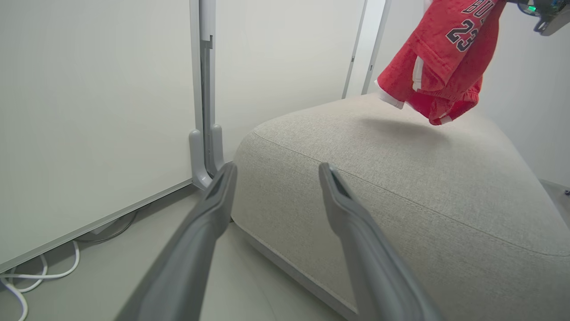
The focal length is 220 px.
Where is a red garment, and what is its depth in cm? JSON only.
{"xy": [456, 54], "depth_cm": 30.0}
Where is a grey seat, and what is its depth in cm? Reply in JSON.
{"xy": [442, 181], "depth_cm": 29.7}
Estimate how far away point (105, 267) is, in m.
0.485
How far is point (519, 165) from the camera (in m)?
0.383
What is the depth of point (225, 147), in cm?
78.6
